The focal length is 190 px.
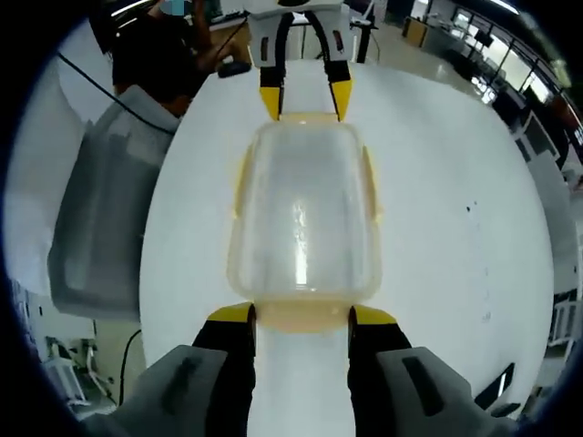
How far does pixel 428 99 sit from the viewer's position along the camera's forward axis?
14.47 inches

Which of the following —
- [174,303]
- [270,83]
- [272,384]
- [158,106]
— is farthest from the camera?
[158,106]

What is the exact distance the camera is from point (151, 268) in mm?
236

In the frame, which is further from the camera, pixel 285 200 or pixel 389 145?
pixel 389 145

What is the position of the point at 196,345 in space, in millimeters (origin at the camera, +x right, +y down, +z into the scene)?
(-42, 50, 58)

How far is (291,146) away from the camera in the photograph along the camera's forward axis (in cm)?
21.8

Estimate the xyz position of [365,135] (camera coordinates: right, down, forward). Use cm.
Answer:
(11.9, -15.5, 30.7)

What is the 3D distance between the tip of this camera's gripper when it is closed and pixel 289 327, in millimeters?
27

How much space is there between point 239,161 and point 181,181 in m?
0.110

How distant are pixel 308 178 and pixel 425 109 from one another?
41.3cm

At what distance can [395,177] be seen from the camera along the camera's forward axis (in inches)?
10.89

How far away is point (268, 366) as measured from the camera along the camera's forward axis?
19.2cm

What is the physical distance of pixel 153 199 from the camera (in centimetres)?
27.7

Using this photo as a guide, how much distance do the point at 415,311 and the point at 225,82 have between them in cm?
64.3

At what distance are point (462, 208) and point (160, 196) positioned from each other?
1.777 ft

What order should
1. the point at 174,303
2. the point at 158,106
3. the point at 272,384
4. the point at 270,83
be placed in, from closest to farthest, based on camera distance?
the point at 270,83 < the point at 272,384 < the point at 174,303 < the point at 158,106

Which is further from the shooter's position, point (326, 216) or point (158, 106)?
point (158, 106)

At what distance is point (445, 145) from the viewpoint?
1.006ft

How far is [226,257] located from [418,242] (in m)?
0.270

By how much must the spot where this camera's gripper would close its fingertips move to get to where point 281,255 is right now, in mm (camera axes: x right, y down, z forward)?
(-28, -22, 60)

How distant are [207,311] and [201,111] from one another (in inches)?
16.20

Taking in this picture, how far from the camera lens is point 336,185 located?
20.3 cm

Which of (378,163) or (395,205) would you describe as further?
(378,163)

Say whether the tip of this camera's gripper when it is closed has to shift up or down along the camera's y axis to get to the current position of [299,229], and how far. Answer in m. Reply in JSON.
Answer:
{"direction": "up", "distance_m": 0.047}

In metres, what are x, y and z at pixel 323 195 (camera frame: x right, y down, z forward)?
(0.026, -0.028, 0.200)

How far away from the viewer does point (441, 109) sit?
1.166 ft

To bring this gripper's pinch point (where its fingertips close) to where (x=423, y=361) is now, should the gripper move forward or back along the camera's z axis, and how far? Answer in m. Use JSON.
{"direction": "back", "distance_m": 0.084}
